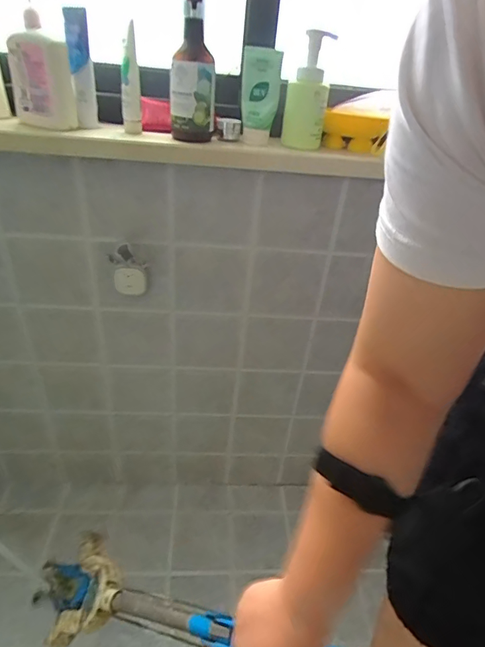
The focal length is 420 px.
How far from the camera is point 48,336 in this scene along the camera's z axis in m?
0.847

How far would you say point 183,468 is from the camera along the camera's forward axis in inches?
43.66

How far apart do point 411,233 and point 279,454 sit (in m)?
0.942

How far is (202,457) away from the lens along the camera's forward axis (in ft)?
3.662

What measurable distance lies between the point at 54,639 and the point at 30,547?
0.384 meters

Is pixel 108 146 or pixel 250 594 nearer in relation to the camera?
pixel 250 594

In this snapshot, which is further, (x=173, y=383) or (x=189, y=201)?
(x=173, y=383)

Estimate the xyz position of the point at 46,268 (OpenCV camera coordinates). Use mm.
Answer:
(-356, -101, 758)

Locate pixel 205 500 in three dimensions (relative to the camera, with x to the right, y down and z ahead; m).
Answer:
(-0.097, 0.467, 1.102)

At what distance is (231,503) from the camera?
1108mm

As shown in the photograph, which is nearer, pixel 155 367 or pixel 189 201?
pixel 189 201

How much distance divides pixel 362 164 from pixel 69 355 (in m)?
0.678

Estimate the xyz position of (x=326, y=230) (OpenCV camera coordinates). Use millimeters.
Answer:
(149, -165, 738)

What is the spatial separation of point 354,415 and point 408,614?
46.8 cm

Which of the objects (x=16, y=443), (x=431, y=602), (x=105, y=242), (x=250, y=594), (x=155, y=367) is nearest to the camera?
(x=250, y=594)

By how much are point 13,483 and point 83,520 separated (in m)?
0.213

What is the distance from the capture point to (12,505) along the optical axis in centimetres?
106.2

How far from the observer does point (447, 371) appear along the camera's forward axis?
29.9 cm

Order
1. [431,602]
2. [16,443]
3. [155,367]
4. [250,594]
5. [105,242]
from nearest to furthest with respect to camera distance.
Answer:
[250,594], [431,602], [105,242], [155,367], [16,443]

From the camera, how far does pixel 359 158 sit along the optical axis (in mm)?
675

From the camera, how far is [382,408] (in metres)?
0.311

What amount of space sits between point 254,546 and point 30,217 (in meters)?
0.888

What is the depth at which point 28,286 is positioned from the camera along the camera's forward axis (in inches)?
30.64
